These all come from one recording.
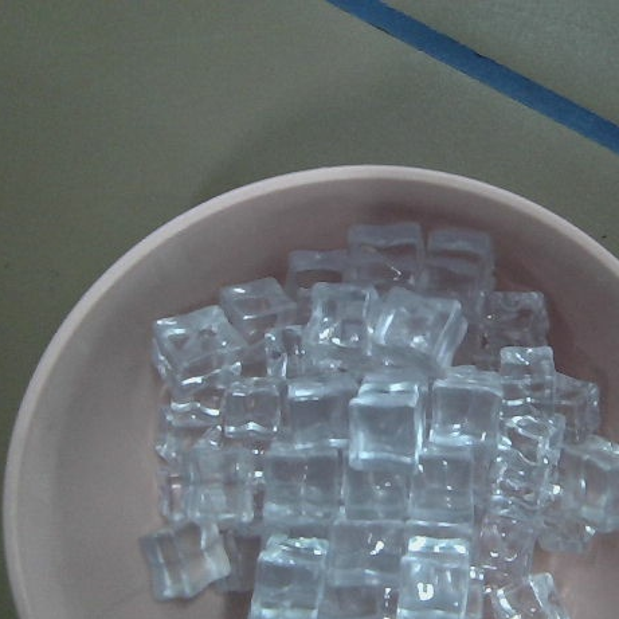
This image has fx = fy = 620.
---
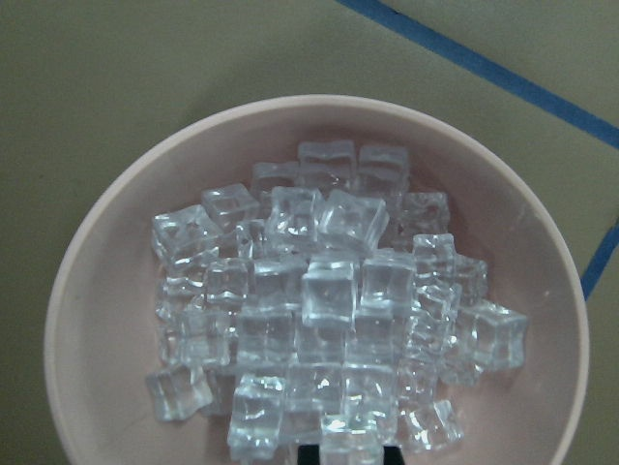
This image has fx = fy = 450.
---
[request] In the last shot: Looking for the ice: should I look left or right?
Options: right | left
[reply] left
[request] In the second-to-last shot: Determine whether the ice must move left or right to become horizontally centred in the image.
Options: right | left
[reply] right
